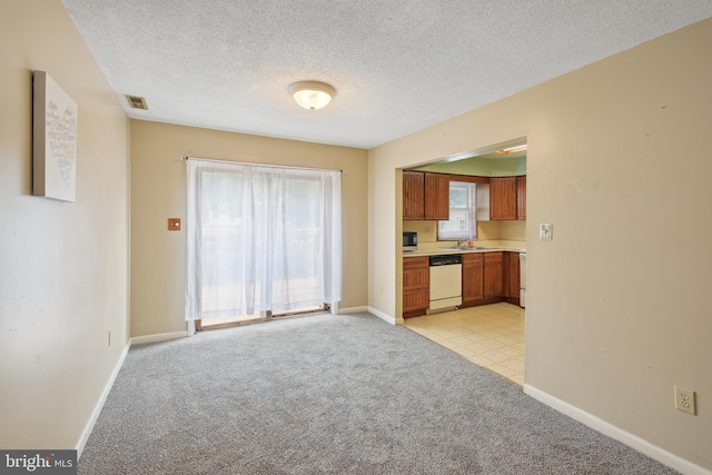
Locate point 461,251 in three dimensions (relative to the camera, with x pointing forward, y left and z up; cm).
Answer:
(518, -170, -23)

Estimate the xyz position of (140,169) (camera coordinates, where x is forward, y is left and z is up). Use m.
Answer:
(3.59, 2.41, 0.76)

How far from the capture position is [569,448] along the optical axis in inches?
76.9

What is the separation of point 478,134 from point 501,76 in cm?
70

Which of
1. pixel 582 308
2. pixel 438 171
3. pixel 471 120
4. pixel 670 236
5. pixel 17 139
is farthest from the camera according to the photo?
pixel 438 171

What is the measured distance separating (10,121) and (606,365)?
3349mm

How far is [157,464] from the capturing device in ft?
5.90

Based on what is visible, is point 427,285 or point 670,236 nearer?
point 670,236

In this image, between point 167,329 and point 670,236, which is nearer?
point 670,236

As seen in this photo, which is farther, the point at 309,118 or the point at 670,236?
the point at 309,118

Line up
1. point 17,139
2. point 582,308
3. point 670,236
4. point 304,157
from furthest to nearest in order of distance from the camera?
1. point 304,157
2. point 582,308
3. point 670,236
4. point 17,139

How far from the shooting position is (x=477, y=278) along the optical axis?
5.27m

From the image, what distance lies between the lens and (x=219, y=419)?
7.29ft

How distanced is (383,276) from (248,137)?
261 cm

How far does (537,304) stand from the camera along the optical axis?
257 centimetres

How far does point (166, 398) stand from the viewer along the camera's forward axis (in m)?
2.49

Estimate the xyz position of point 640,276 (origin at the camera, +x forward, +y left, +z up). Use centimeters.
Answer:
(198, -175, -24)

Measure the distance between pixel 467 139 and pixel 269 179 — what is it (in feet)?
8.10

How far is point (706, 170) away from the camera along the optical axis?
1714 mm

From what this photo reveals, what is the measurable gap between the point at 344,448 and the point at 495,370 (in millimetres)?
1728

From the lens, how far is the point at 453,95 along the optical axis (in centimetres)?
281

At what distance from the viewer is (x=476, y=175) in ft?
19.3

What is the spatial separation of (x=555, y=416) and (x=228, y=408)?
236 cm
